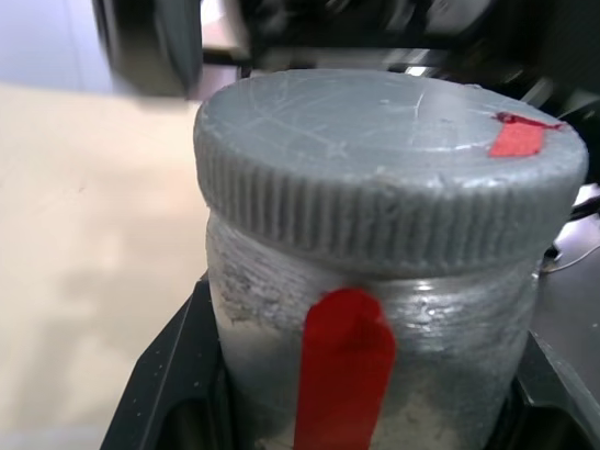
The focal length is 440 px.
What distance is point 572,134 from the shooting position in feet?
0.201

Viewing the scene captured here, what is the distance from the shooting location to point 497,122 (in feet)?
0.204

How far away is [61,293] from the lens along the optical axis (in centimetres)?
31.8

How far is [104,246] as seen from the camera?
1.223ft

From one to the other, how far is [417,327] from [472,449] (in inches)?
0.94

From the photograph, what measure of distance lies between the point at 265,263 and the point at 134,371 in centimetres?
2.7

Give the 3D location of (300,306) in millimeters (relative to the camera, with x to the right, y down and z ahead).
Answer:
(0, 10, 53)

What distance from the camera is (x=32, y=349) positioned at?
27.2cm

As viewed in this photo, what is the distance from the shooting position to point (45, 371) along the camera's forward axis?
10.17 inches

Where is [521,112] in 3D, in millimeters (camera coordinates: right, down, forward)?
(33, -17, 65)

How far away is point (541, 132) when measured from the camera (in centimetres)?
6.1

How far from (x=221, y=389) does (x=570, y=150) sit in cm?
5.8

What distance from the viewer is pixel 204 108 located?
62 millimetres

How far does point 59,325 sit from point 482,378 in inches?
11.92

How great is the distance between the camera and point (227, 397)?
63 mm

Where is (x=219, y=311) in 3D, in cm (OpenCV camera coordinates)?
(-1.1, 1.2, 6.0)

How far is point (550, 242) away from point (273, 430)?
0.045 meters

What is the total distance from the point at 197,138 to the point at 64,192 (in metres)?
0.456
